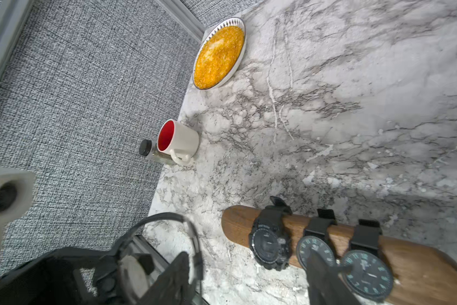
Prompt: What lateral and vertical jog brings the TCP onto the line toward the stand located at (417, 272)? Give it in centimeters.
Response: 13.8 centimetres to the right and 5.6 centimetres down.

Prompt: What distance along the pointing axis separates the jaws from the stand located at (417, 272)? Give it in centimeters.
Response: Approximately 3.4 centimetres.

